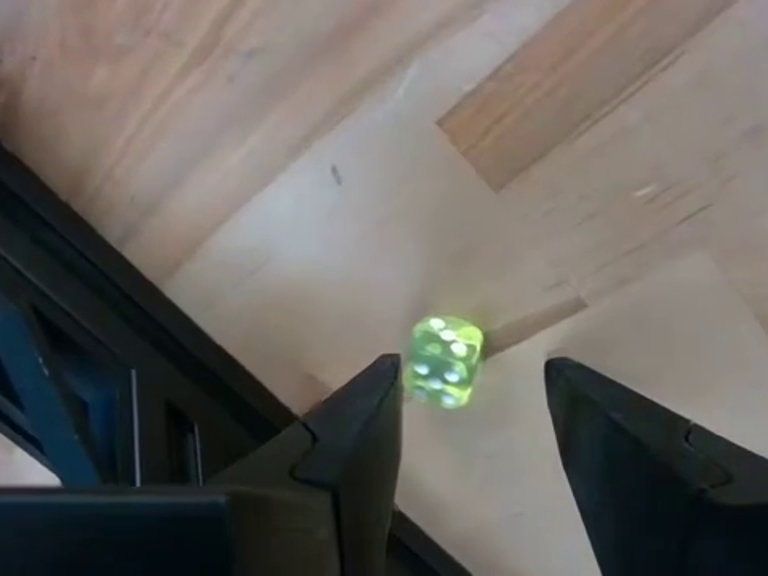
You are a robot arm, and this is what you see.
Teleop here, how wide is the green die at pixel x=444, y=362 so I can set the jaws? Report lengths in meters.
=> 0.014 meters
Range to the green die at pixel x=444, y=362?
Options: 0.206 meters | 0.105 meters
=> 0.105 meters
